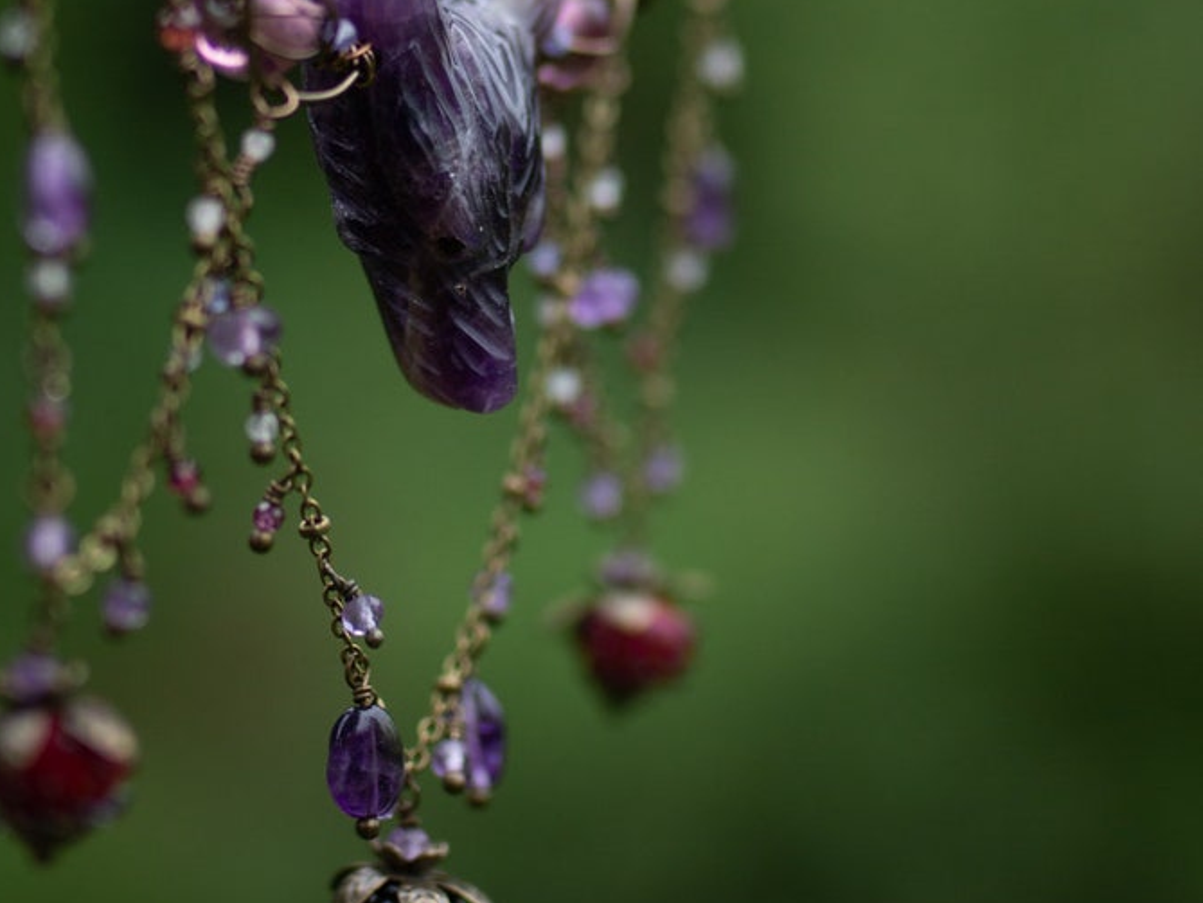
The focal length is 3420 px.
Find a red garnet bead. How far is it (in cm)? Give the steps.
Position in the image: (54, 767)
Edge pixels: (11, 828), (99, 700)
Size in pixels = √((99 − 11)² + (828 − 700)²) = 155 px
Real size ≈ 1.1 cm
Distance from the camera = focal length × real size ÷ size in pixels = 3420 × 1.1 ÷ 155 = 24.3 cm
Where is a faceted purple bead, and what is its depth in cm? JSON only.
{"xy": [56, 193], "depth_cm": 22.9}
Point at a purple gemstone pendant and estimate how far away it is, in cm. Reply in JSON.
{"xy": [441, 143], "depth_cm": 24.7}
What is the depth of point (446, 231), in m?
0.249
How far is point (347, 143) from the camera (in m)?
0.249
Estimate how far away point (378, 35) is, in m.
0.245
